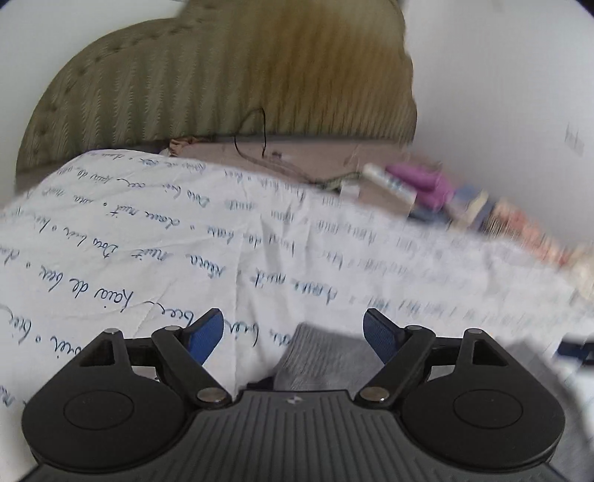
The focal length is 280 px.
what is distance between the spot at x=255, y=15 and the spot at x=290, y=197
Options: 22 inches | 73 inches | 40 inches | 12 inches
22 inches
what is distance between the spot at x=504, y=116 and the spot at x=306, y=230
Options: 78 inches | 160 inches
78 inches
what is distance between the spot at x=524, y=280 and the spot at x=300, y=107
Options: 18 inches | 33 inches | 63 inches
33 inches
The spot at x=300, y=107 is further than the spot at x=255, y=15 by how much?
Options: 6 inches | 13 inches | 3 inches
13 inches
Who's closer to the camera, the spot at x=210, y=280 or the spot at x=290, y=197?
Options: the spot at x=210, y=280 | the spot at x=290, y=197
the spot at x=210, y=280
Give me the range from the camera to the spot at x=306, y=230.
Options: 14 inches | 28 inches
14 inches
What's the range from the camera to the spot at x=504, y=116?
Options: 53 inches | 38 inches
53 inches
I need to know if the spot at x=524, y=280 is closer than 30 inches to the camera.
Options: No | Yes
Yes
